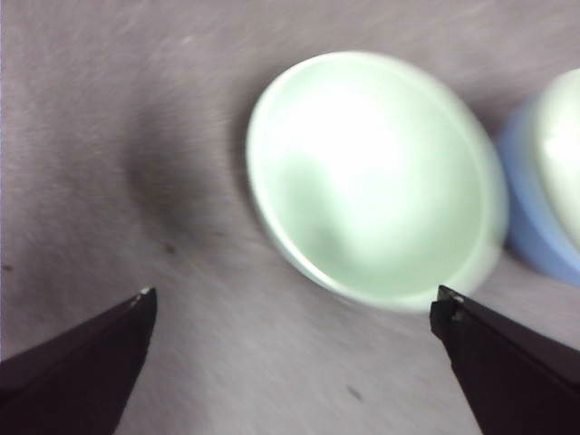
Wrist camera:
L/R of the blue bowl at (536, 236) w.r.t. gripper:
Right
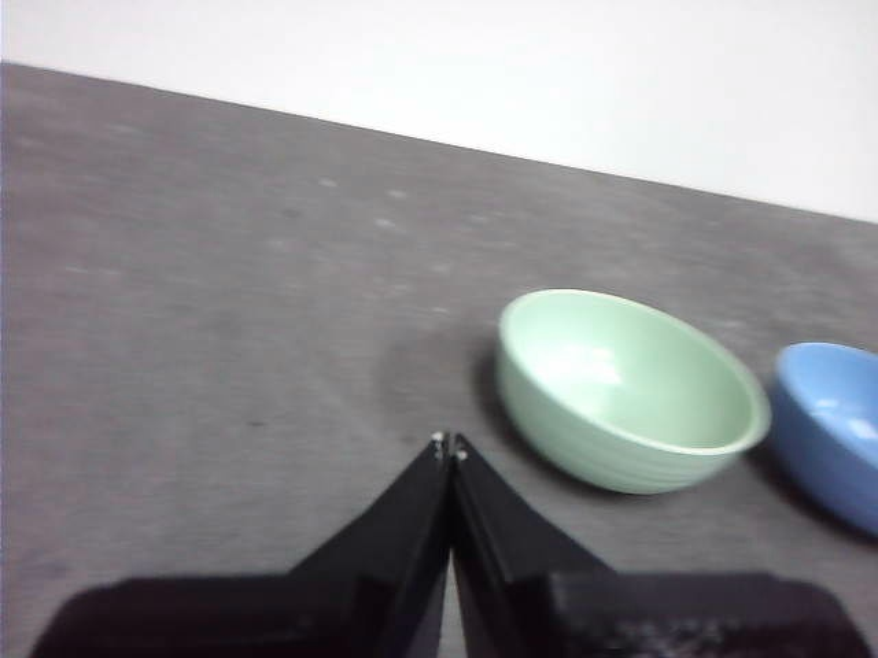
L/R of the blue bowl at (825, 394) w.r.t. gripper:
Right
